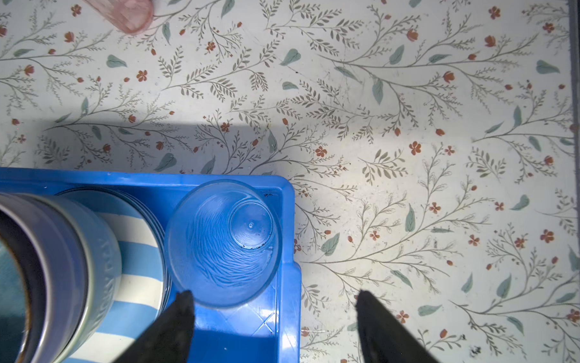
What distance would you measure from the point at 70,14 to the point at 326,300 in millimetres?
536

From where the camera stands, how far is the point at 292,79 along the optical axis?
12.05 inches

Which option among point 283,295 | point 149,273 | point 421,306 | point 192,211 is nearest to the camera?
point 192,211

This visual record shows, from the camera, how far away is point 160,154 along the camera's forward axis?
295 millimetres

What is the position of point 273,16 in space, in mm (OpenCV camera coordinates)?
(-25, -224, 310)

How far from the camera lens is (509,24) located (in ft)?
1.043

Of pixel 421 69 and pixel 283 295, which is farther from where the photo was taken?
pixel 421 69

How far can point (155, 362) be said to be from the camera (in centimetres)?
5.9

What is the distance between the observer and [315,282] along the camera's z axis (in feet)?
0.956

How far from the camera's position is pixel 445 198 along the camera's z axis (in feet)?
0.993

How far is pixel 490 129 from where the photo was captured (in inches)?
12.18

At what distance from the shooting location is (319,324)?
288 mm

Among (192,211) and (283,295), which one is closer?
(192,211)

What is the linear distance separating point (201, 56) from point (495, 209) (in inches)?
17.70

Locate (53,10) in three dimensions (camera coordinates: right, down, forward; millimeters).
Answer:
(-356, -241, 300)

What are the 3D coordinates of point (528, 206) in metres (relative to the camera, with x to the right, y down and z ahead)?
(0.313, 0.031, 0.304)

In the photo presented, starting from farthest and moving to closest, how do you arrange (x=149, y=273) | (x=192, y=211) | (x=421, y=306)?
(x=421, y=306) > (x=149, y=273) > (x=192, y=211)

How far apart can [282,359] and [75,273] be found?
185 mm

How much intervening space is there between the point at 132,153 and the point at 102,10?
0.555ft

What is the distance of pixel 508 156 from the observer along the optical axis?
30.8cm

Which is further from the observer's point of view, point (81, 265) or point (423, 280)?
point (423, 280)

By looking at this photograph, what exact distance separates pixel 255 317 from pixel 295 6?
408 millimetres

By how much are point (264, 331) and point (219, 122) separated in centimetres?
27.0
